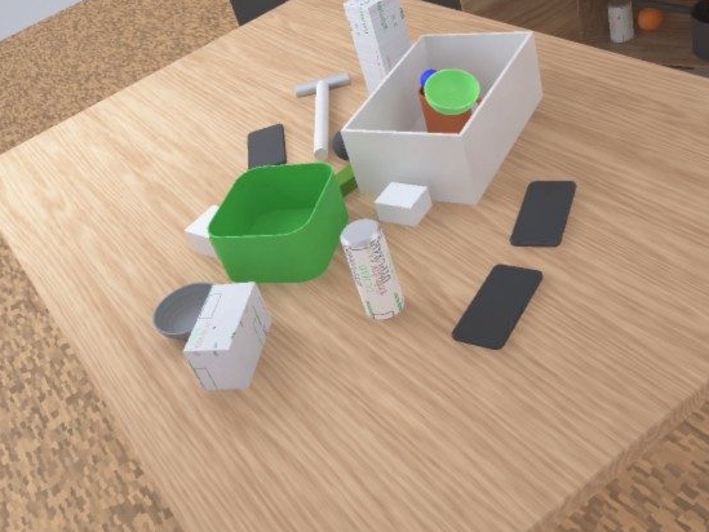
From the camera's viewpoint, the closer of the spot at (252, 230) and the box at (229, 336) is the box at (229, 336).
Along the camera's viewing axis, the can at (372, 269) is 3.4 ft out.
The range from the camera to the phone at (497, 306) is 3.5 ft.
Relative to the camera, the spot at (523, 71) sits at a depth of 4.4 ft.
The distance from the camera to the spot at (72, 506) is 6.6 ft.
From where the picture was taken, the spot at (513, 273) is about 3.6 ft away.
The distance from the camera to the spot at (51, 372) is 8.0 ft.
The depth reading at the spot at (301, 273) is 3.9 ft.
